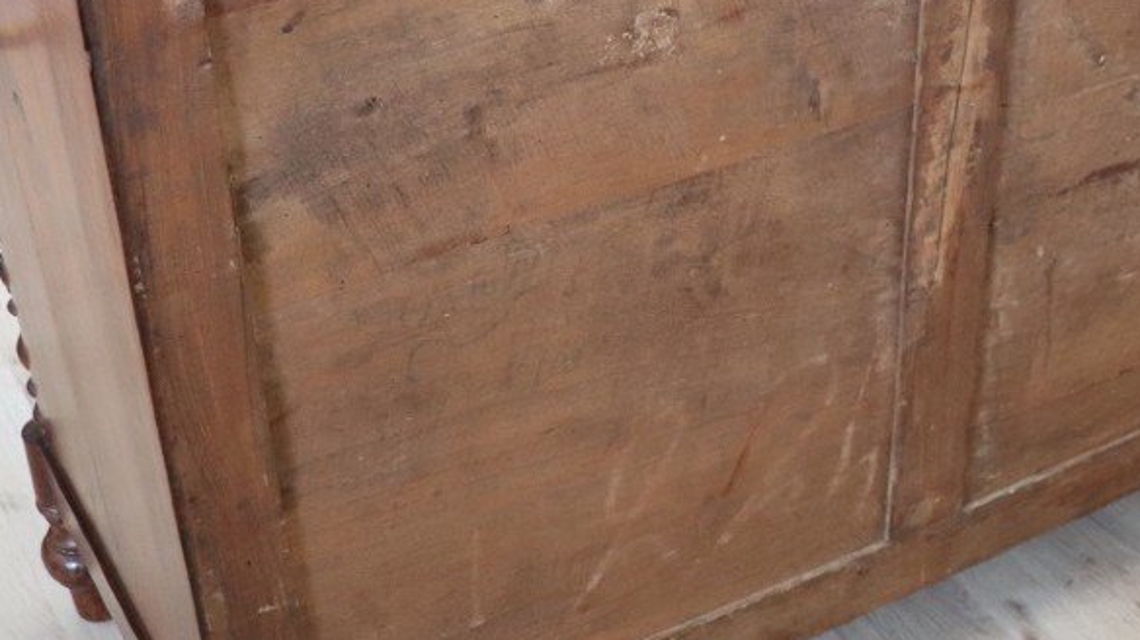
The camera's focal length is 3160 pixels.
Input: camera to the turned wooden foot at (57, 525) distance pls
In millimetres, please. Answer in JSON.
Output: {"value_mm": 2557}
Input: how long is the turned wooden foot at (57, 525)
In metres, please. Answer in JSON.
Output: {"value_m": 0.165}
